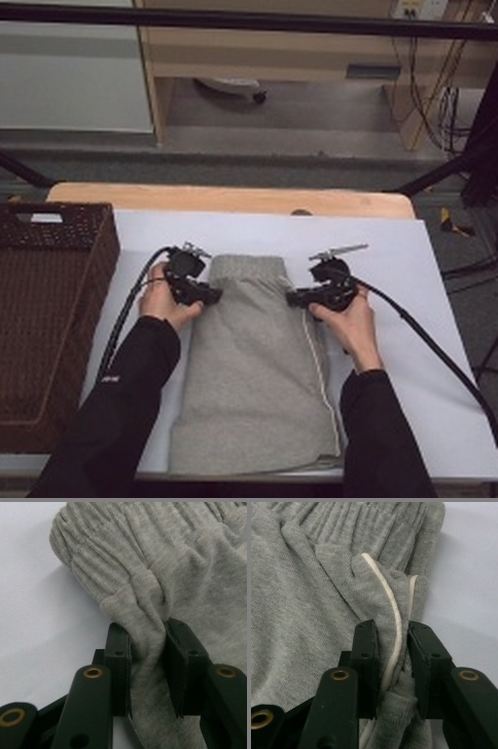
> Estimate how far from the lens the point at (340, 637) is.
11.2 cm
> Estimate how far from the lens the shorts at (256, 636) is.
11.5 cm
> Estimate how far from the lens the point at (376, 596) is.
10.6 cm
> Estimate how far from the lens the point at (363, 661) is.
7.4 cm
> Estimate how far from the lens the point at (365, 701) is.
7.6 cm
